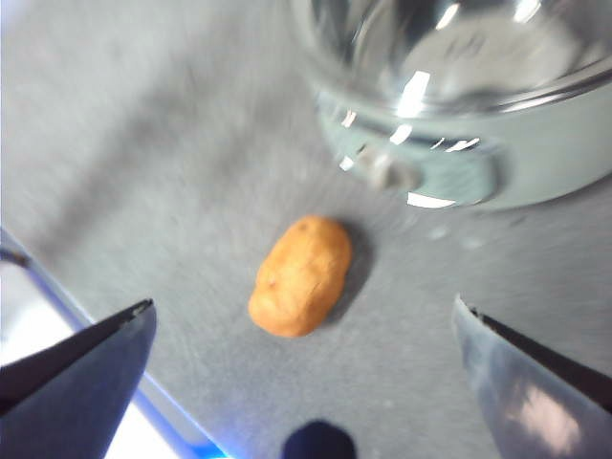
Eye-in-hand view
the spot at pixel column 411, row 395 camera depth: 28.8 centimetres
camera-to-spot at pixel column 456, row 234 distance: 31.6 centimetres
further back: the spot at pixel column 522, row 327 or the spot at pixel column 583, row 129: the spot at pixel column 522, row 327
